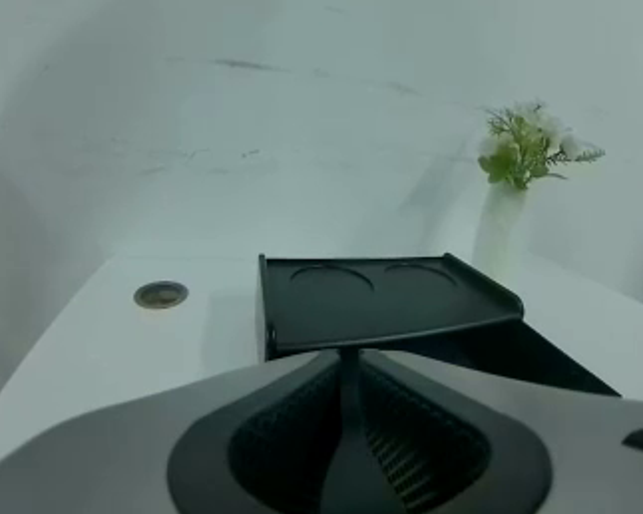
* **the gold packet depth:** Gold packet not visible
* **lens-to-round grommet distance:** 35.6 cm
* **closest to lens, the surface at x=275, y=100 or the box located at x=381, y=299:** The box located at x=381, y=299
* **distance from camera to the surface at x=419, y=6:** 37.4 cm
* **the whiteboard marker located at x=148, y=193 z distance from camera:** Not in view
